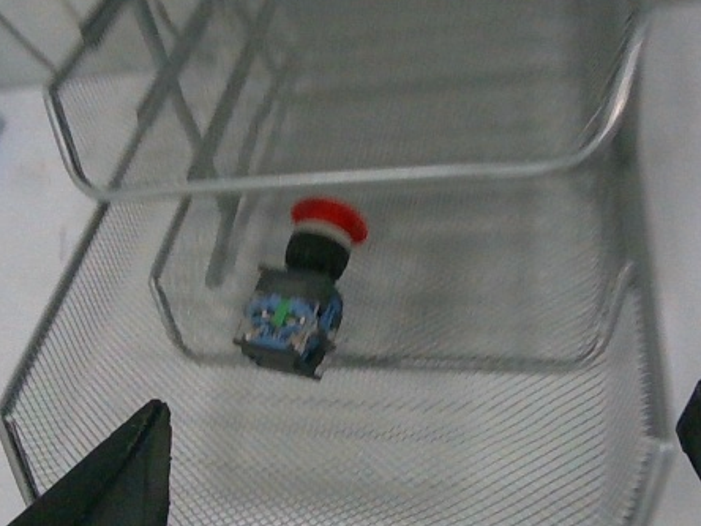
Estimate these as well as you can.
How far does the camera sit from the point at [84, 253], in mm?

309 mm

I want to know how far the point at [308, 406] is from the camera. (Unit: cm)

37.5 cm

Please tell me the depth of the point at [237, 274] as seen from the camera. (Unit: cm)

43.9 cm

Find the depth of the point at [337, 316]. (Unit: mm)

274 mm

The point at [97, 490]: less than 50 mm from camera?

Nope

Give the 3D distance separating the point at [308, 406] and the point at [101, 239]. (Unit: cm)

15.1 cm

